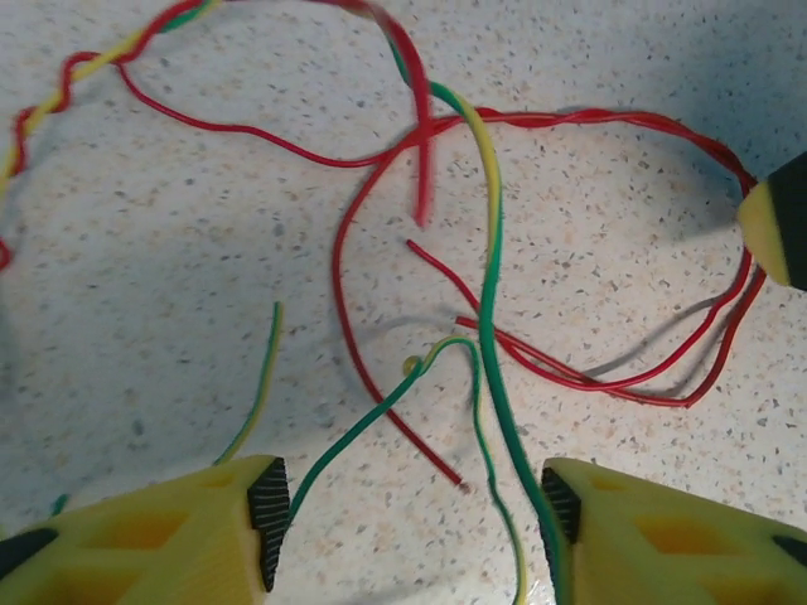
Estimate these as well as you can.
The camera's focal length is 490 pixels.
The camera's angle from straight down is 12°.
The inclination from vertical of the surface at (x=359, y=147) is 90°.
